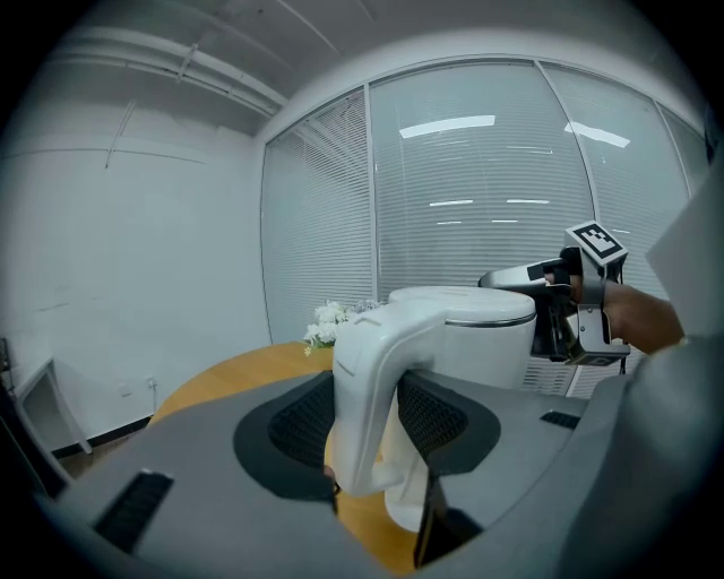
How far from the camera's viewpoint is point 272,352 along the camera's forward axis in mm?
713

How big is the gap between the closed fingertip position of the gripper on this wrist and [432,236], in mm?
743

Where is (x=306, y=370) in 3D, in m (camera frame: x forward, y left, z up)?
(0.589, 0.213, -0.307)

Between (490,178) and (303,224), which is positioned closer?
(490,178)

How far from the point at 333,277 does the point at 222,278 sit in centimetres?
95.7

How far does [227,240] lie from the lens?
115.2 cm

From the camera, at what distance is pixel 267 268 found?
1276mm

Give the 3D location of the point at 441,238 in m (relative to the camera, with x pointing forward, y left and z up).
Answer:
(0.702, -0.351, 0.226)

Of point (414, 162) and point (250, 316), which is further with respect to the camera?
point (250, 316)

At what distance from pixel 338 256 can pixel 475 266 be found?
2.261 feet

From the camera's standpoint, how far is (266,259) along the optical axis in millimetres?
1272

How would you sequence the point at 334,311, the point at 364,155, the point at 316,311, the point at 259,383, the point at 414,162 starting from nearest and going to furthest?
the point at 334,311 → the point at 316,311 → the point at 259,383 → the point at 414,162 → the point at 364,155

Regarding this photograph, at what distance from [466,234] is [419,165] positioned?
0.406 m

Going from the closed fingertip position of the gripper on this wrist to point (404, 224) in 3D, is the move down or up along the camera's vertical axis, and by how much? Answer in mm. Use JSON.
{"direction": "up", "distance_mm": 362}

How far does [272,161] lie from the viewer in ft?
3.847

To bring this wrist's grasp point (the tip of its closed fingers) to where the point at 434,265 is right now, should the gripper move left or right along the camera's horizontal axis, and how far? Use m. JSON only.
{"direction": "right", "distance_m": 0.317}

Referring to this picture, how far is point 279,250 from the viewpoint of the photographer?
118.1 centimetres

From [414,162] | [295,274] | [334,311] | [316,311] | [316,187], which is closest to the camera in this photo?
[334,311]

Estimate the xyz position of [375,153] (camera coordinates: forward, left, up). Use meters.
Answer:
(0.785, -0.067, 0.741)

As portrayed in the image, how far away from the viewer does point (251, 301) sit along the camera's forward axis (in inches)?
50.35

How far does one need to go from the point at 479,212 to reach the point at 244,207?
1.669m

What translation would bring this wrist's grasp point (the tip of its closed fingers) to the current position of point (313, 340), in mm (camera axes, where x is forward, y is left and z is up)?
(239, 112, -58)

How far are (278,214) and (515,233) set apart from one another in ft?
4.737

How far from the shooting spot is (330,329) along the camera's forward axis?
331 mm

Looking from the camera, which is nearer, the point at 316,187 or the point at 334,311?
the point at 334,311

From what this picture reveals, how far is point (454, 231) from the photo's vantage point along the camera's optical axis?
2.206 feet

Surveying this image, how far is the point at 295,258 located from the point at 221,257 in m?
0.675
